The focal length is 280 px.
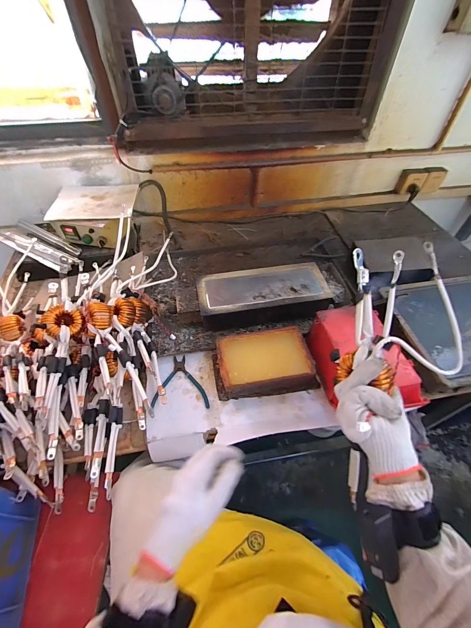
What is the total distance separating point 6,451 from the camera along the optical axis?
0.535 m

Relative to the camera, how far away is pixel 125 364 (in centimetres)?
57.1

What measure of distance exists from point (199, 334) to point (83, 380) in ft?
0.925

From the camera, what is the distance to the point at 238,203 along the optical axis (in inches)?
43.75

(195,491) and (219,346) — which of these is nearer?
(195,491)

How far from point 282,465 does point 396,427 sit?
111.5 centimetres

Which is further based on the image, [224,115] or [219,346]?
[224,115]

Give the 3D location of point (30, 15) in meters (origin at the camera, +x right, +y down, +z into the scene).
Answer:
(-0.527, -0.769, 0.714)

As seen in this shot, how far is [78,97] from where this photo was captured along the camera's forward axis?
840mm

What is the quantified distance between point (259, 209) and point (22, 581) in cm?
120.2

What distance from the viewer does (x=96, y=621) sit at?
0.297 meters

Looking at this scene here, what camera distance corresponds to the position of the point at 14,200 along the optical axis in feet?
3.095

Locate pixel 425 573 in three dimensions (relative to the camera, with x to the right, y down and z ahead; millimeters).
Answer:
(187, 256, 274)

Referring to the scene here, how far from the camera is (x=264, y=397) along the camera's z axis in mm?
632

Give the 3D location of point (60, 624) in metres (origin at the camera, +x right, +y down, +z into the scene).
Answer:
(-0.287, 0.509, 0.455)

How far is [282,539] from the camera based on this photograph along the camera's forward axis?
0.481 meters

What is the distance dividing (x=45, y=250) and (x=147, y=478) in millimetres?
745

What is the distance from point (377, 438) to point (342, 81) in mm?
1083

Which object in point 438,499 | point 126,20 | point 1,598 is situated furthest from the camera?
point 438,499

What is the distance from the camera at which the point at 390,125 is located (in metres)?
0.980

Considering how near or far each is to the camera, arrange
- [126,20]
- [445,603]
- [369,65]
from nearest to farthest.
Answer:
1. [445,603]
2. [126,20]
3. [369,65]

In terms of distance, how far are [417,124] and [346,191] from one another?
304 millimetres

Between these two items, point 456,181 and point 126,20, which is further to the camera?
point 456,181
